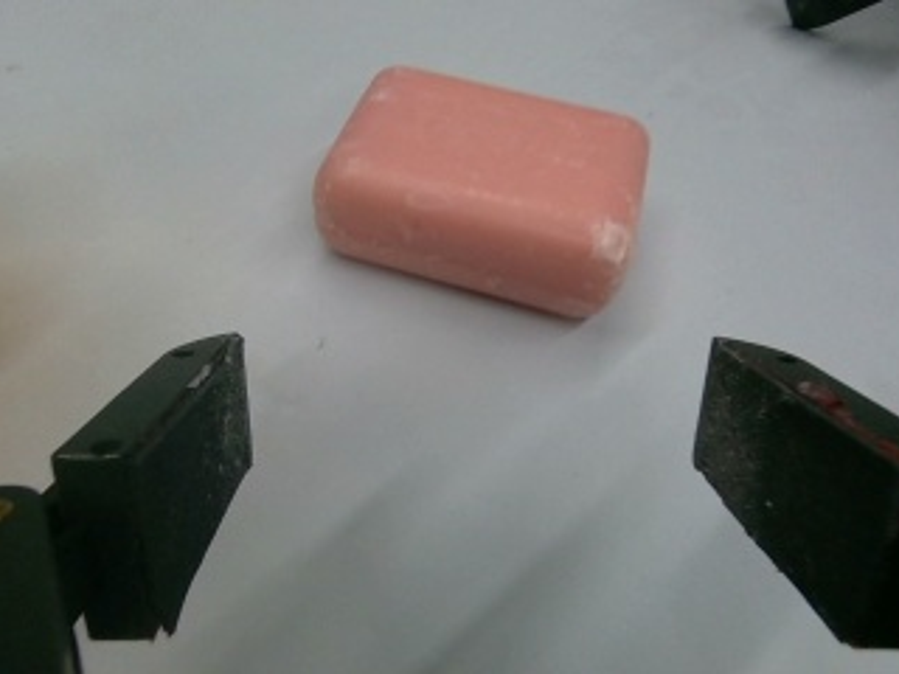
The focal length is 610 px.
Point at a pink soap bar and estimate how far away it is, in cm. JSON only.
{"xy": [481, 181], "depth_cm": 14.1}
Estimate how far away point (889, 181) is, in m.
0.192
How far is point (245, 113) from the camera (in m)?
0.196
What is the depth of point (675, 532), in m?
0.129
